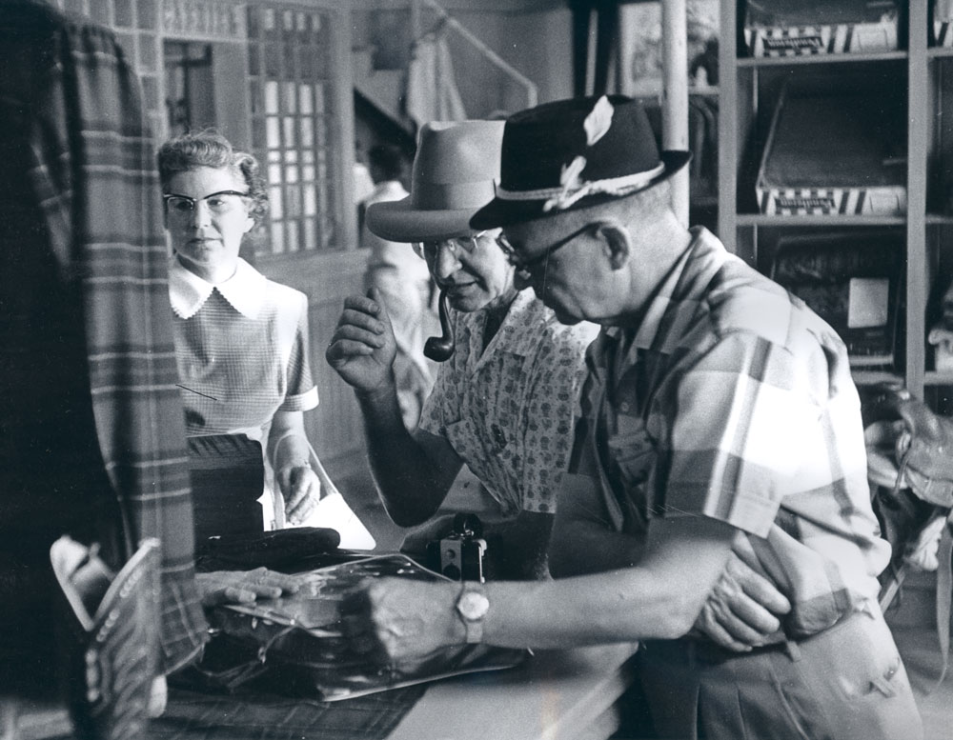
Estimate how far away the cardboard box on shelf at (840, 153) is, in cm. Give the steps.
Endpoints: (759, 163), (906, 163)
True size ≈ 21.8 cm
Size in the image = 906 - 759 = 147 px
Focal length ≈ 1090 px
Distance from the camera = focal length * true size / size in the image = 1090 * 21.8 / 147 = 161.6 cm
